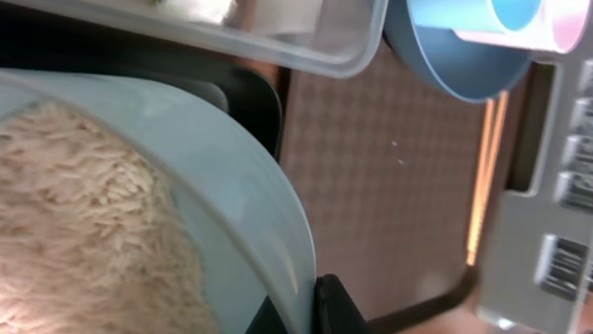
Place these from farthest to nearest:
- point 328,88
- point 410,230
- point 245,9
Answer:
1. point 410,230
2. point 328,88
3. point 245,9

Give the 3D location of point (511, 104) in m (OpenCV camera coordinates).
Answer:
(0.240, -0.069, 0.428)

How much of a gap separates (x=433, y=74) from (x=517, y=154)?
0.258m

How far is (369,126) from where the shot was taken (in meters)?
0.302

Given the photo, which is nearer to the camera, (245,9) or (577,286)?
(245,9)

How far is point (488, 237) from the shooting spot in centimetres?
45.2

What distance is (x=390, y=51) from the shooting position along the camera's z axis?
298 millimetres

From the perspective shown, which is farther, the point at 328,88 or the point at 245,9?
the point at 328,88

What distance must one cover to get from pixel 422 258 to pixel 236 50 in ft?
1.058

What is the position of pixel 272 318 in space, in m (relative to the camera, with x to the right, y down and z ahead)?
(-0.004, 0.027, 0.070)

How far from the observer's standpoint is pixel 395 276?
36.4cm

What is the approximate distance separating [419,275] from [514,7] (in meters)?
0.253

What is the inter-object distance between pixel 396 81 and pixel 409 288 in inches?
7.95

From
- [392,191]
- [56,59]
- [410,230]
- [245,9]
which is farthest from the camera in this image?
[410,230]

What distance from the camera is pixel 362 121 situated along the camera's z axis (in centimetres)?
29.6

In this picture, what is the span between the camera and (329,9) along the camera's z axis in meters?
0.175

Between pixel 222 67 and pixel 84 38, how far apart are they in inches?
2.66

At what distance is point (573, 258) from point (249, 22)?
413 mm

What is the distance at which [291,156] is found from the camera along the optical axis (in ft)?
0.865

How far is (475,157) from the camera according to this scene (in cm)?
40.6

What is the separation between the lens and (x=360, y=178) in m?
0.308

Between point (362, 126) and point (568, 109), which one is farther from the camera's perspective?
point (568, 109)

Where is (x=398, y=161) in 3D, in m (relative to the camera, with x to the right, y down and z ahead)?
(0.087, -0.005, 0.332)
